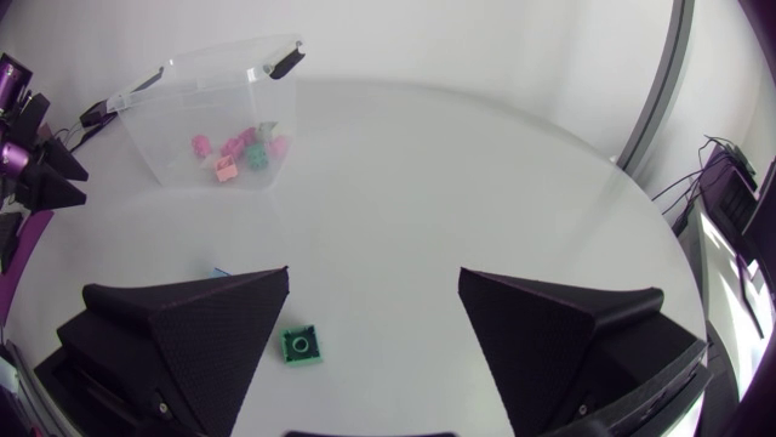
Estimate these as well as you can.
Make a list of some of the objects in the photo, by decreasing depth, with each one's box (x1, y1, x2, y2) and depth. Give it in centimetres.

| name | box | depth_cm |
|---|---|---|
| pink toy block | [267, 136, 287, 158] | 36.4 |
| pink toy block | [215, 154, 238, 182] | 33.6 |
| green toy block | [246, 143, 268, 170] | 32.5 |
| pink toy block | [221, 138, 246, 160] | 30.8 |
| pink toy block | [192, 135, 212, 158] | 30.2 |
| pink toy block | [238, 127, 257, 146] | 29.5 |
| clear plastic box | [107, 35, 304, 189] | 26.9 |
| green toy block | [281, 325, 323, 367] | 20.7 |

